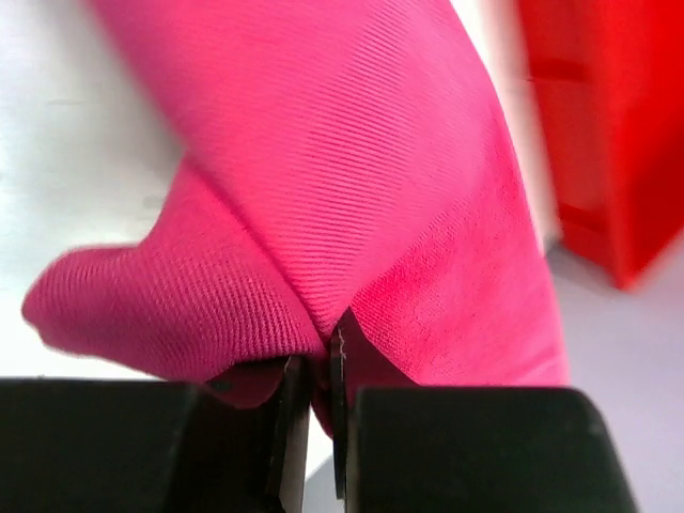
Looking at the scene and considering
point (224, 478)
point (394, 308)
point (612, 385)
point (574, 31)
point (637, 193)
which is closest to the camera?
point (224, 478)

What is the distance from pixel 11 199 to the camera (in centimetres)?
19.3

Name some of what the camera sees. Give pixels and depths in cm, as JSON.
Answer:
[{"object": "trousers", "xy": [342, 182], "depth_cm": 14.1}, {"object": "tray", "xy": [609, 128], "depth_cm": 27.9}]

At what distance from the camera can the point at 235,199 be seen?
0.393 feet

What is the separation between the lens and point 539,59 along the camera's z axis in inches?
11.76

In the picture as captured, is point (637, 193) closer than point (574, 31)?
No

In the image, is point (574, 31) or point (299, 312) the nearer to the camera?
point (299, 312)

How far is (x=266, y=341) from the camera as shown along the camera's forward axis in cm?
9.7

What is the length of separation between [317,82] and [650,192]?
464 millimetres

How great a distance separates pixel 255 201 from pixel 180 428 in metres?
0.090

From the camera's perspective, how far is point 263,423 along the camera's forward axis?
6.5 centimetres

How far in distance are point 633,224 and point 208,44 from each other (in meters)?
0.463

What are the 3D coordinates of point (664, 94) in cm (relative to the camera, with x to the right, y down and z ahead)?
(31.5, -16.5, 40.5)

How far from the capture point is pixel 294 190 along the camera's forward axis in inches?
5.14

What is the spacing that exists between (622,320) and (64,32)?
47.7 centimetres

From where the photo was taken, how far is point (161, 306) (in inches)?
3.96

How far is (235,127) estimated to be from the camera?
125 mm

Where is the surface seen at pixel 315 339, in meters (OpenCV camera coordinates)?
(-0.007, 0.020, 0.107)
